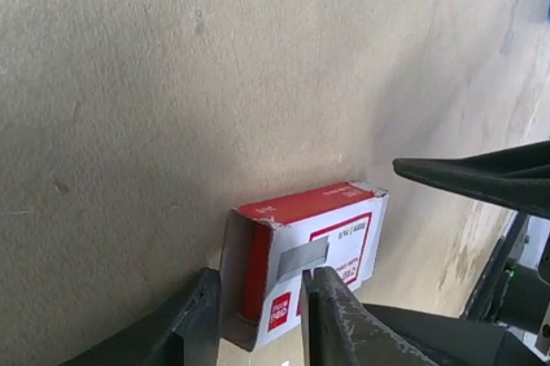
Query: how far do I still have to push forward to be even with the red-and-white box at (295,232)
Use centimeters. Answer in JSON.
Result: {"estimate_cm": 1.4}
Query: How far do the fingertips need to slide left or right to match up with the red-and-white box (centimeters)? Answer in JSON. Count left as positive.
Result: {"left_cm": -0.7}
